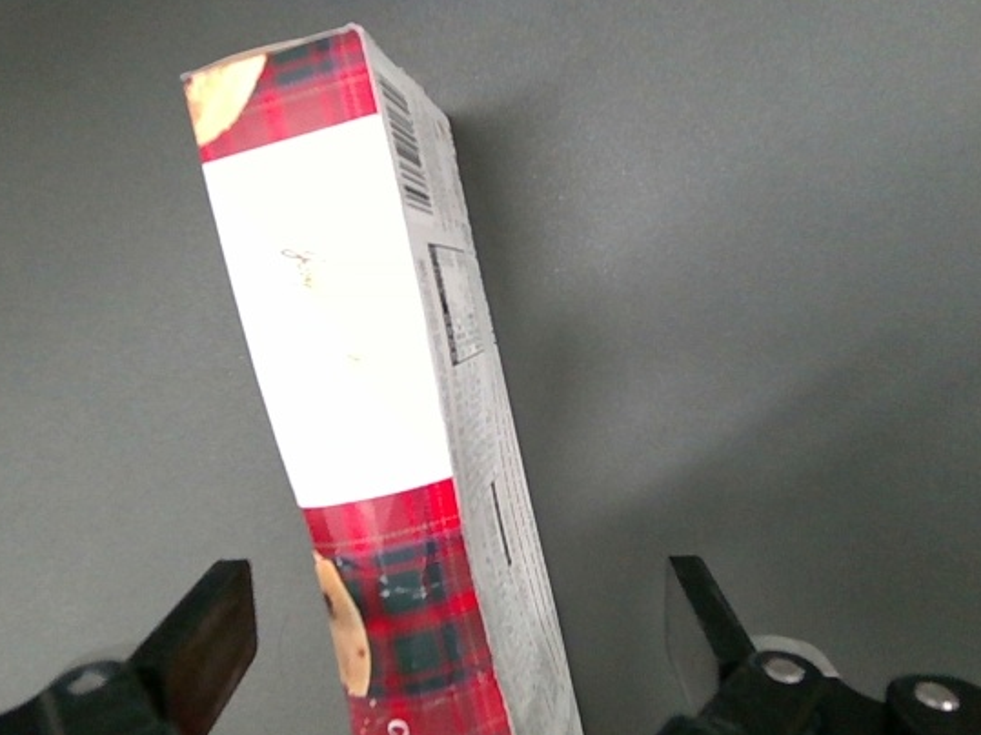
How much must you move, and which ways, to put your fingers on the box at x=375, y=433? (Unit: millimetres) A rough figure will do. left by 13mm, up by 37mm and back by 20mm
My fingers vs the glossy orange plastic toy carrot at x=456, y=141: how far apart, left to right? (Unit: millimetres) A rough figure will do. I can't find the glossy orange plastic toy carrot in this picture.
